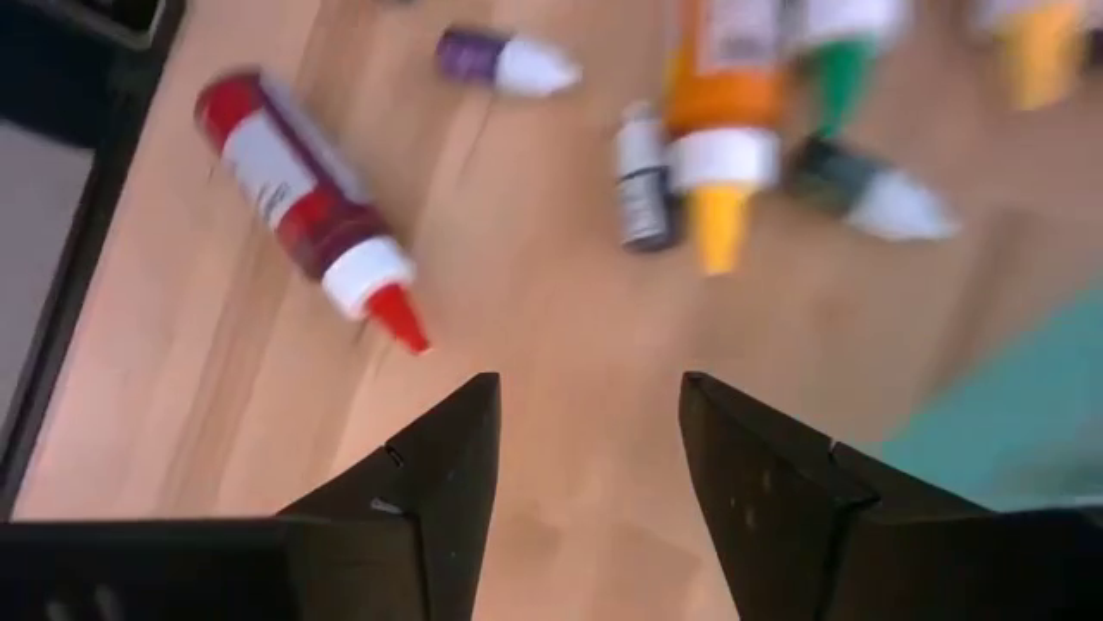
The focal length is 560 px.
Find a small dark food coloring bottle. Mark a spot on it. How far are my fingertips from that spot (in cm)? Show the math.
Where the fingertips would meet: pixel (604, 407), depth ≈ 10.9 cm
Small dark food coloring bottle: pixel (859, 188), depth ≈ 16.3 cm
Ahead = object depth − fingertip depth = 16.3 − 10.9 = 5.4 cm
Right of the fingertips ≈ 8.0 cm
Down from the fingertips ≈ -5.4 cm
Total distance = √(ahead² + right² + down²) = √(5.4² + 8.0² + (-5.4)²) = 11.1 cm
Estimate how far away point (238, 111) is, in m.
0.196
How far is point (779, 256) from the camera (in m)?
0.182
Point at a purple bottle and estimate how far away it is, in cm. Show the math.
Location: (514, 62)
Edge pixels: (439, 45), (577, 80)
Span in the image = √((577 − 439)² + (80 − 45)²) = 142 px
Real span ≈ 5.0 cm
Depth = focal length × real span ÷ span in the image = 560 × 5.0 ÷ 142 = 19.7 cm
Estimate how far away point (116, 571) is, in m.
0.036
